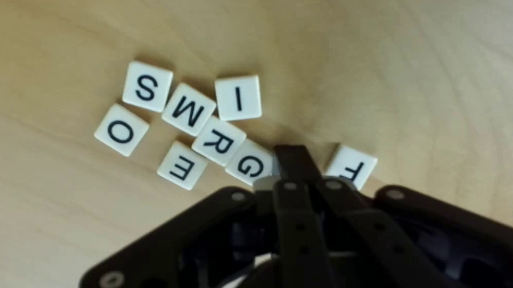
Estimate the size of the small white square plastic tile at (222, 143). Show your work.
True size ~ 1.9 cm
Endpoints: (201, 131), (236, 151)
Size in the image = sqrt((236 - 201)**2 + (151 - 131)**2) = 40 px
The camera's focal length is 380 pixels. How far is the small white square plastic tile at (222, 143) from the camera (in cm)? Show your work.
Depth = focal length * true size / size in the image = 380 * 1.9 / 40 = 18.1 cm
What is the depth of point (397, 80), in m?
0.160
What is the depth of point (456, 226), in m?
0.104
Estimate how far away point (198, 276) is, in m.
0.103
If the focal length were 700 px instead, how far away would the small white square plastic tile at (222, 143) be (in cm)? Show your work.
Depth = focal length * true size / size in the image = 700 * 1.9 / 40 = 33.2 cm
